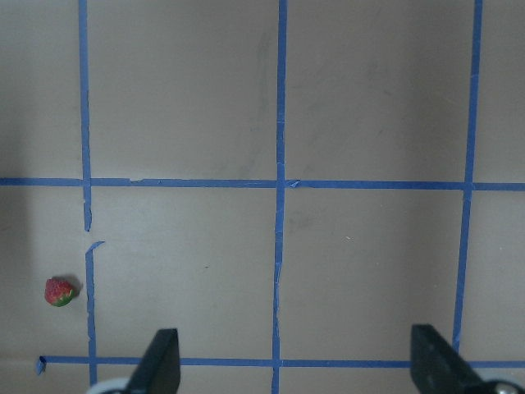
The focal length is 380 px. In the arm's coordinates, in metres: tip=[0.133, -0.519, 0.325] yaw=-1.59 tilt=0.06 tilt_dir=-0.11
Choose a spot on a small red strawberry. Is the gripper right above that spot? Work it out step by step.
Small red strawberry: at (59, 293)
Going straight down, the gripper lands at: (274, 232)
Error right in the image ≈ -0.270 m
Error up in the image ≈ -0.067 m
Image right, in the arm's axes = (cos(yaw), sin(yaw)) = (cos(-1.59), sin(-1.59)) = (-0.019, -1.000)
Image up, in the arm's axes = (-sin(yaw), cos(yaw)) = (1.000, -0.019)
Move = error right · image right + error up · image up = -0.270 · (-0.019, -1.000) + (-0.067) · (1.000, -0.019) = (-0.062, 0.271) m
Target = tip + move = (0.133, -0.519) + (-0.062, 0.271) = (0.071, -0.248) m
Length of the move = √((-0.062)² + 0.271²) = 0.278 m
Lined up (within 0.02 m)? 0.278 ≥ 0.02, so no
